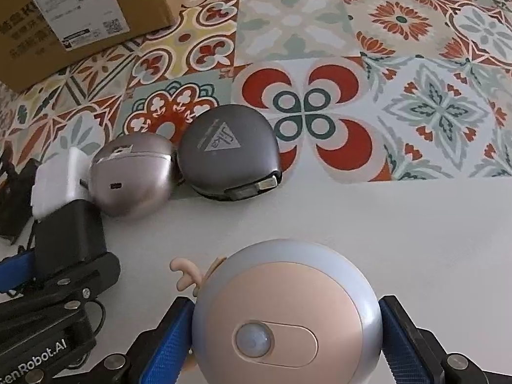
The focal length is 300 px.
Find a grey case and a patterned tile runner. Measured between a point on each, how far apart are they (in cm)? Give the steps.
Grey case: pixel (227, 150), depth ≈ 14.6 cm
Patterned tile runner: pixel (383, 68), depth ≈ 18.6 cm
Gap in the image plane ≈ 12.2 cm
Depth gap = 18.6 - 14.6 = 4.0 cm
Distance = √(gap in the image plane² + depth gap²) = √(12.2² + 4.0²) = 12.8 cm
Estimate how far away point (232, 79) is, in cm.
19.4
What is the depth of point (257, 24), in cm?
20.9
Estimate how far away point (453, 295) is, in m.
0.143
